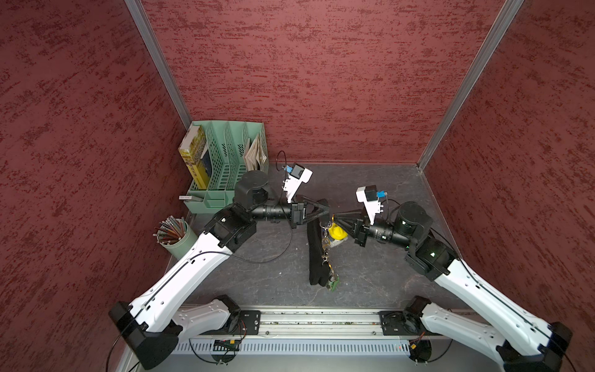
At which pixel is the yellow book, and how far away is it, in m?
(190, 149), 0.922 m
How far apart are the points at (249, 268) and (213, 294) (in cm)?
15.1
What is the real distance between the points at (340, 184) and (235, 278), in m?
0.641
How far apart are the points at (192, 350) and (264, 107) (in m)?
0.931
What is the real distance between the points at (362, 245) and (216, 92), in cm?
84.9
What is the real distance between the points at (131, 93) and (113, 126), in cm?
14.2
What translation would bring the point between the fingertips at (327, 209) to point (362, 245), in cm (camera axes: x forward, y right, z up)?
-1.0, 8.5, -8.9
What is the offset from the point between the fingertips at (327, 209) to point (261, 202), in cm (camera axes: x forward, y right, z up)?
-7.7, -15.4, 2.5
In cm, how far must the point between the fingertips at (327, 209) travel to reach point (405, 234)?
18.8
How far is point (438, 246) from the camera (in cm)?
50.8
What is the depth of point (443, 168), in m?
1.098
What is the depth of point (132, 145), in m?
0.732
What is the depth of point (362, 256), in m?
0.908
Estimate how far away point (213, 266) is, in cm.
45.4
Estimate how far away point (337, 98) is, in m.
0.965
